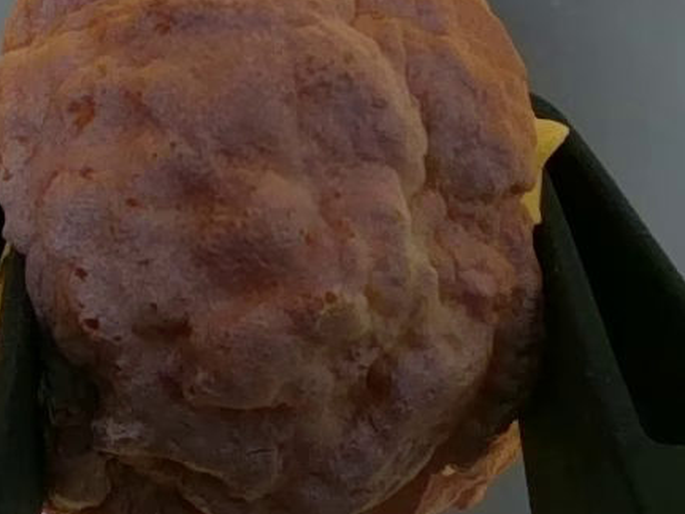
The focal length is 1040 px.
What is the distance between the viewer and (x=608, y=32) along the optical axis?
0.252 m

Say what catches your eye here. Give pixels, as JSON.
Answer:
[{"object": "cream puff", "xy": [265, 221]}]

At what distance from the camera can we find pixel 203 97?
9.9cm

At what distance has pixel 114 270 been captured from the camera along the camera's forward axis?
0.097 m

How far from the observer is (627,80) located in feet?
0.823

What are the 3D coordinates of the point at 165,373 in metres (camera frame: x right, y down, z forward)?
(-0.017, 0.011, 0.100)

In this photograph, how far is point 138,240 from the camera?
3.81 inches

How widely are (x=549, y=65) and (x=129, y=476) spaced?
171 millimetres

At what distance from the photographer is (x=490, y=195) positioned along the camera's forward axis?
4.56 inches

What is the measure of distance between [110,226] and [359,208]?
0.96 inches

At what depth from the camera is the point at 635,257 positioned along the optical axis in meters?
0.121

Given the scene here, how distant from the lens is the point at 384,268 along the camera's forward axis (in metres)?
0.103

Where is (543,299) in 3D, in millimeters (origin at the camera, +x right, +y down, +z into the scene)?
(21, 4, 119)
